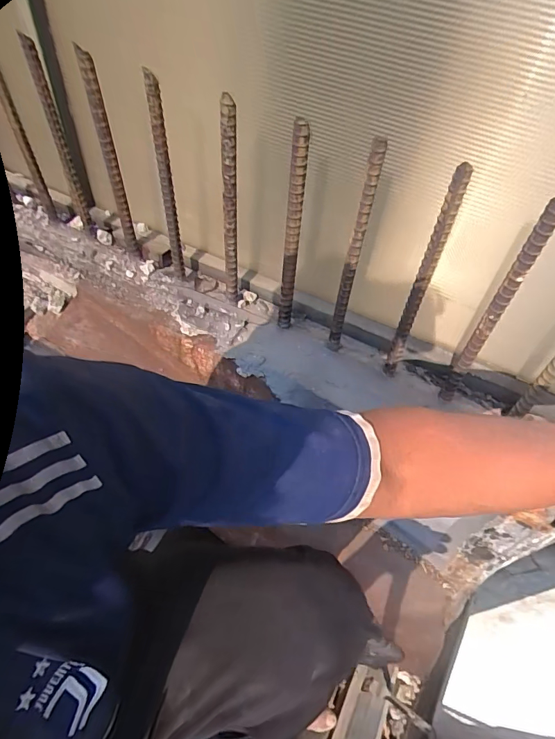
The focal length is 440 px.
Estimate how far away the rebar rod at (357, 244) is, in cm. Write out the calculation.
Edge pixels: (382, 136), (330, 349)
Real span ≈ 30.9 cm
Apparent span = √((382 - 330)² + (349 - 136)²) = 219 px
Depth = focal length · real span / apparent span = 440 · 30.9 / 219 = 62.1 cm
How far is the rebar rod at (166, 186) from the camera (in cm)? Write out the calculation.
Edge pixels: (149, 69), (181, 279)
Real span ≈ 33.4 cm
Apparent span = √((181 - 149)² + (279 - 69)²) = 212 px
Depth = focal length · real span / apparent span = 440 · 33.4 / 212 = 69.3 cm
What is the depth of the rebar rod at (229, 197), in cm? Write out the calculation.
Edge pixels: (228, 93), (229, 299)
Real span ≈ 30.9 cm
Apparent span = √((229 - 228)² + (299 - 93)²) = 206 px
Depth = focal length · real span / apparent span = 440 · 30.9 / 206 = 66.0 cm
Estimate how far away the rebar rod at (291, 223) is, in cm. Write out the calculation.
Edge pixels: (303, 118), (285, 329)
Real span ≈ 30.9 cm
Apparent span = √((303 - 285)² + (329 - 118)²) = 212 px
Depth = focal length · real span / apparent span = 440 · 30.9 / 212 = 64.1 cm
